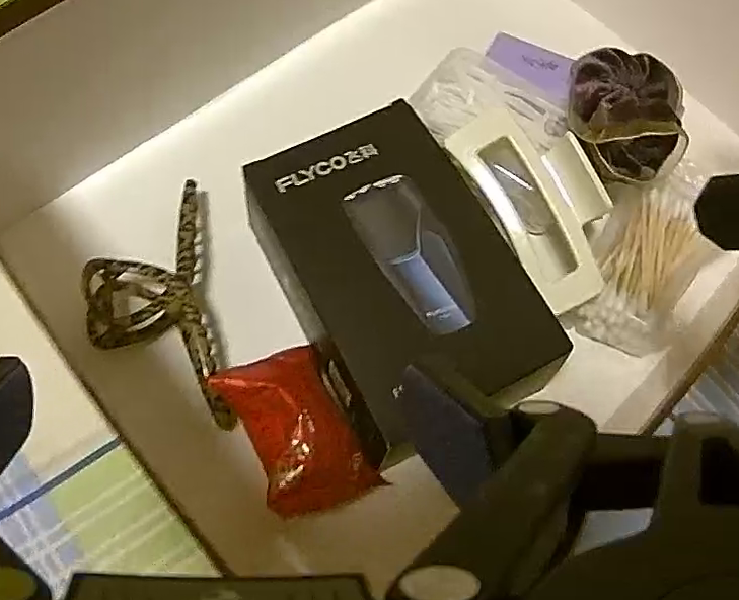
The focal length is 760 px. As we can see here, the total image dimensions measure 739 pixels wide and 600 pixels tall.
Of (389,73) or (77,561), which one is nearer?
(77,561)

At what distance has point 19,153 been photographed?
0.933 ft

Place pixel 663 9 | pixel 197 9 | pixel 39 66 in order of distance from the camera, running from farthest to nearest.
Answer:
pixel 663 9, pixel 197 9, pixel 39 66

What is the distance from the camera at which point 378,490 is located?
0.28m

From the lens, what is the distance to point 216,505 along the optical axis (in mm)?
276

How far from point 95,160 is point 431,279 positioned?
16.5 centimetres

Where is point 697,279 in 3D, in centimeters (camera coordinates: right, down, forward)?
(15.5, -0.5, 33.1)

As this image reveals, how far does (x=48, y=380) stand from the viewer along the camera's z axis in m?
0.29

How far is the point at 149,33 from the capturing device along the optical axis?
290 mm

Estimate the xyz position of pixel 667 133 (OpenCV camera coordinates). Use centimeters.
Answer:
(12.6, -6.3, 29.1)

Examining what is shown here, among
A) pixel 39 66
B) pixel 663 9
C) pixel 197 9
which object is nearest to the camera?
pixel 39 66

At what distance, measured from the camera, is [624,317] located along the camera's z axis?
1.005ft

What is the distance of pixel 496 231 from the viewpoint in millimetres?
288

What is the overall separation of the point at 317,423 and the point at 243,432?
0.135 feet

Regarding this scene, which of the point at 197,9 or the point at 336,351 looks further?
the point at 197,9

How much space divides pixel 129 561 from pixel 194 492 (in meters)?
0.04

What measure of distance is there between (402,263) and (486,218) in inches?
1.56

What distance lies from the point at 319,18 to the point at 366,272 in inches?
6.52

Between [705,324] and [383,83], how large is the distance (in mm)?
198

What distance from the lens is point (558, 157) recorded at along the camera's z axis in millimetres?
292

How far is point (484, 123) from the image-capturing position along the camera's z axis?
29.7cm

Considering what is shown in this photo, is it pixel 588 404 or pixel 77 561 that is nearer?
pixel 77 561

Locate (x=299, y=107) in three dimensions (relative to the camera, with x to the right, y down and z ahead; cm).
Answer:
(-3.3, -9.4, 36.1)
